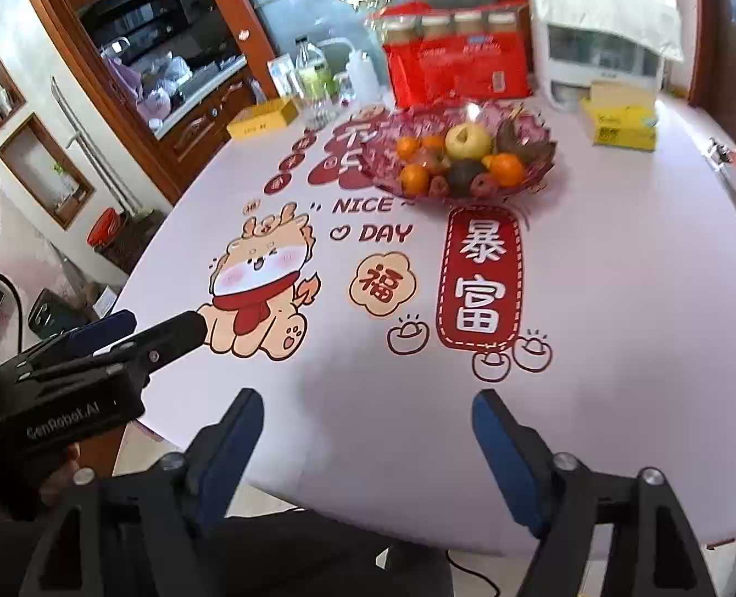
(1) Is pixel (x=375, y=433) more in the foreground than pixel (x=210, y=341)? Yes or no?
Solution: yes
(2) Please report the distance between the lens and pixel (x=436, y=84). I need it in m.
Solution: 0.555
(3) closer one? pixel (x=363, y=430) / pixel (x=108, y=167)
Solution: pixel (x=363, y=430)
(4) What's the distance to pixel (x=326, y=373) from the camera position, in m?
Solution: 0.353
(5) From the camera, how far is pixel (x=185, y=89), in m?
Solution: 1.315
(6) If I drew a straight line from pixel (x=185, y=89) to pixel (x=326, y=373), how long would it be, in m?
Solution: 1.775
